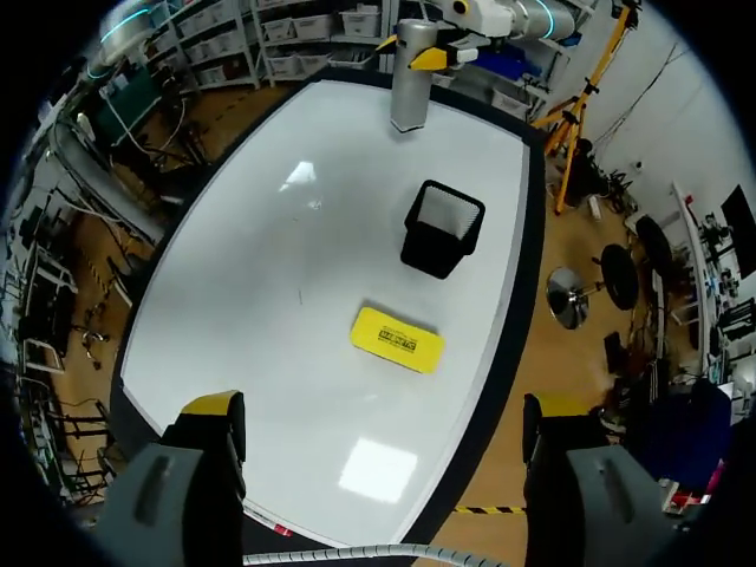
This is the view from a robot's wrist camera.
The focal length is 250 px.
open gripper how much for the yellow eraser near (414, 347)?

1.8 in.

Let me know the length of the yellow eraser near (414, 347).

4.3 in.

